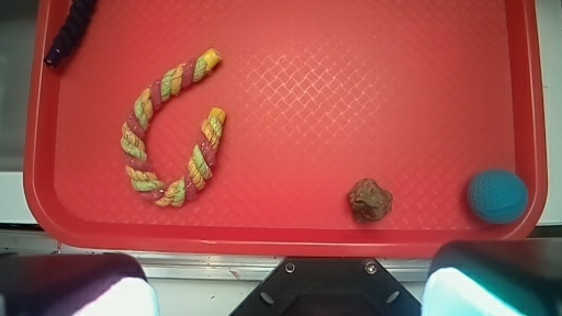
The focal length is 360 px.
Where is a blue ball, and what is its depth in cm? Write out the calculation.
Location: (496, 195)
Edges: (467, 196), (528, 196)
Size in pixels = 528 - 467 = 61 px
True size: about 4.3 cm
Depth = focal length * true size / size in pixels = 360 * 4.3 / 61 = 25.4 cm
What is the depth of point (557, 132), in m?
0.288
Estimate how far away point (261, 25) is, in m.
0.302
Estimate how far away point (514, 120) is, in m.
0.286
